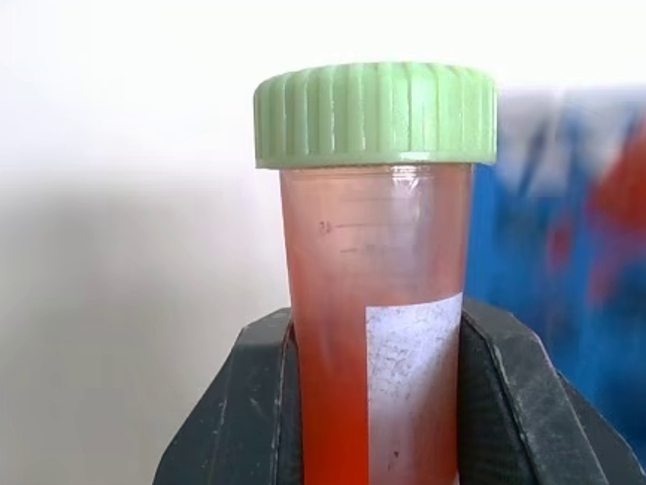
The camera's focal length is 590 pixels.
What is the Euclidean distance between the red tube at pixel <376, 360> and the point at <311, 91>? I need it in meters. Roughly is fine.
My estimate is 0.03 m.

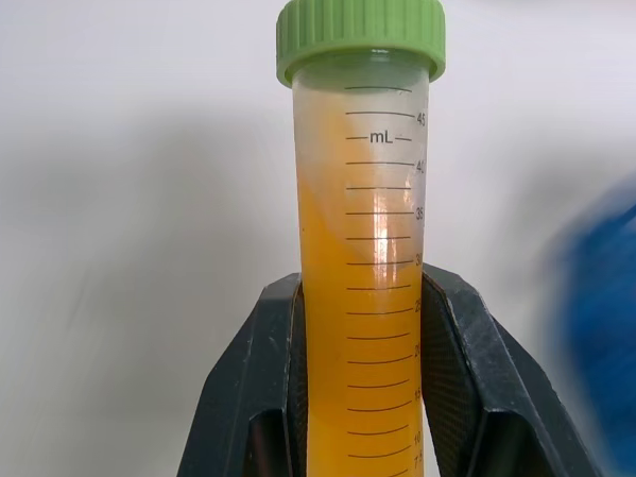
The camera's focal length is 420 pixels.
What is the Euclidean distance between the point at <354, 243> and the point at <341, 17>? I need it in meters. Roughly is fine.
My estimate is 0.04 m.

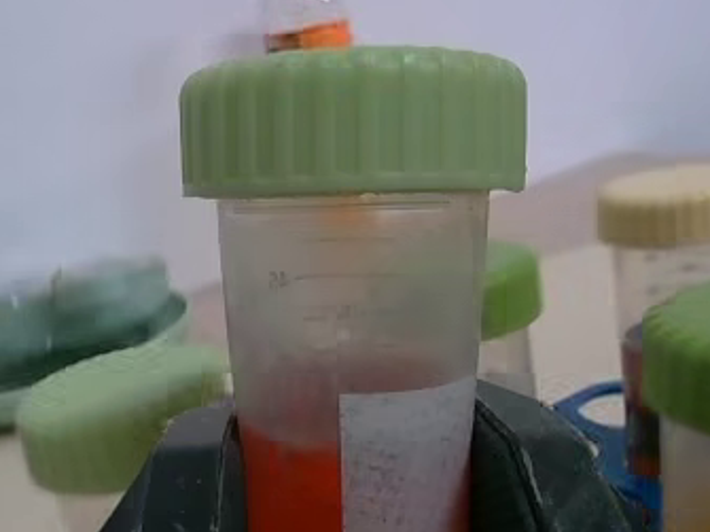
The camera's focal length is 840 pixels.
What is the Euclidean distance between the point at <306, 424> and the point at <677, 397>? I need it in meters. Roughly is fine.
My estimate is 0.06 m.

